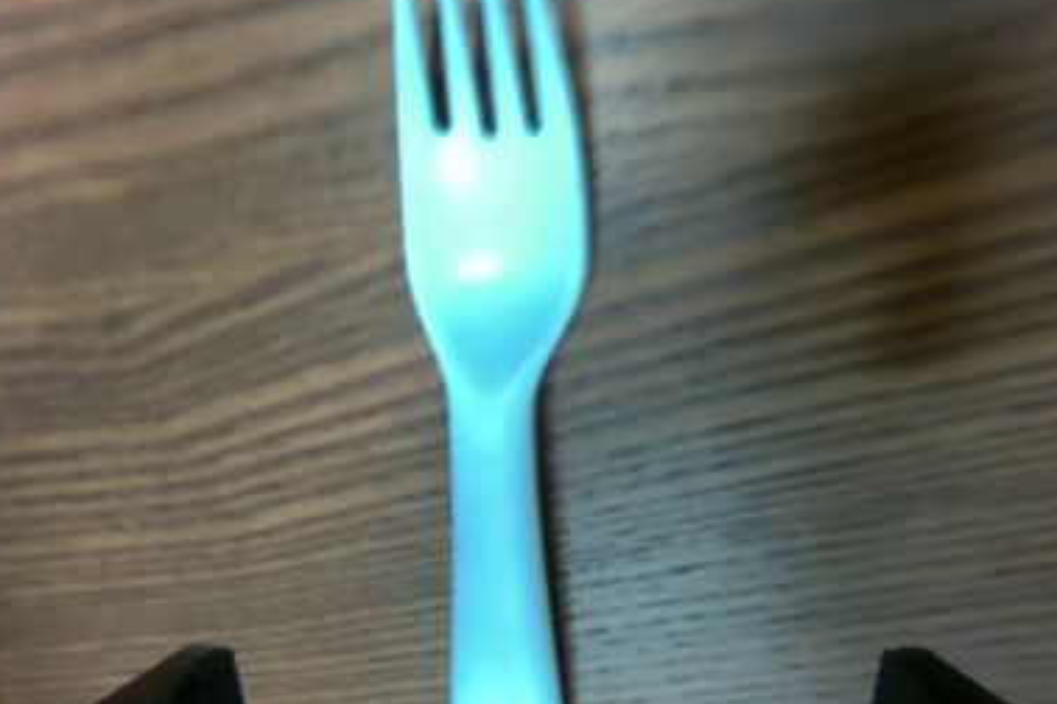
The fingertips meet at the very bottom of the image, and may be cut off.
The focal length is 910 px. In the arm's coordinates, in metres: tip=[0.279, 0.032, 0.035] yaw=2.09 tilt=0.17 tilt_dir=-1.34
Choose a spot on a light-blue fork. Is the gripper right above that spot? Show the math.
Light-blue fork: pixel (487, 171)
Spot straight below the gripper: (591, 485)
Gap right in the picture ~ -0.014 m
Gap up in the picture ~ 0.047 m
Picture right, in the arm's axes = (cos(yaw), sin(yaw)) = (cos(2.09), sin(2.09)) = (-0.496, 0.868)
Picture up, in the arm's axes = (-sin(yaw), cos(yaw)) = (-0.868, -0.496)
Move = gap right * picture right + gap up * picture up = -0.014 * (-0.496, 0.868) + 0.047 * (-0.868, -0.496) = (-0.034, -0.035) m
Goal = tip + move = (0.279, 0.032) + (-0.034, -0.035) = (0.245, -0.003) m
Length of the move = sqrt((-0.034)**2 + (-0.035)**2) = 0.049 m
Lined up (within 0.02 m)? 0.049 >= 0.02, so no
